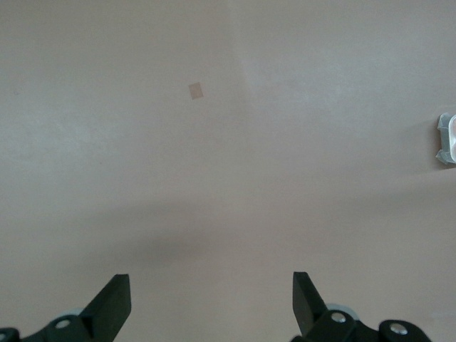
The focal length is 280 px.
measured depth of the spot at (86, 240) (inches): 23
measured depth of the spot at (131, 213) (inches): 23
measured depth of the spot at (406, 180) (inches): 22
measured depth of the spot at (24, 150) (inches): 23
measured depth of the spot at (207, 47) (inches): 21
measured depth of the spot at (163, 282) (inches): 24
